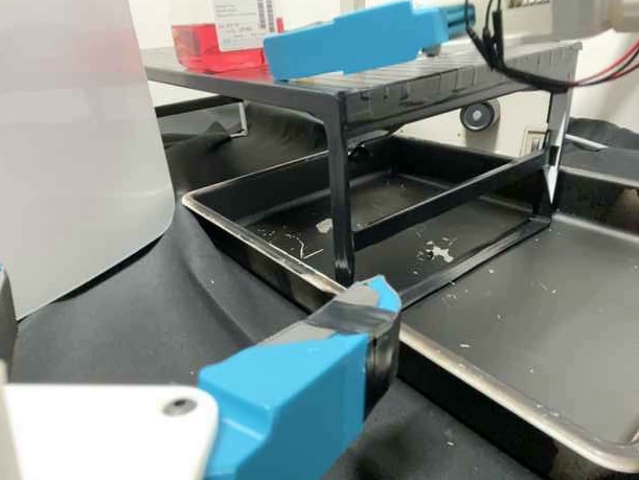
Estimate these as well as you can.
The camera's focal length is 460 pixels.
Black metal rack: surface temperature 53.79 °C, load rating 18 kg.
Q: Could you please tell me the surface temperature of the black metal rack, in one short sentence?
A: The surface temperature of the black metal rack is 53.79 °C.
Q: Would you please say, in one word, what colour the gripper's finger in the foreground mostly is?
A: Blue
Q: Please report the distance between the lens and the black tray @ (532, 335). Reply in plain English.
A: I'd estimate 26.2 cm.
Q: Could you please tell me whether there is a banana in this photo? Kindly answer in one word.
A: No
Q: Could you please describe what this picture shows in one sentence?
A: A blue gripper part with black tape on it is in front of a black metal rack standing in a dark pan with small whitish scraps, with a red object and another blue part above.
Q: Estimate depth: pixel (114, 211). Reply in plain English.
A: Somewhere near 34.6 cm.
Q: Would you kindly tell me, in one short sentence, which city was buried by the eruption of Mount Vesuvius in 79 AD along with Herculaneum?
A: The city of Pompeii was buried by that eruption.
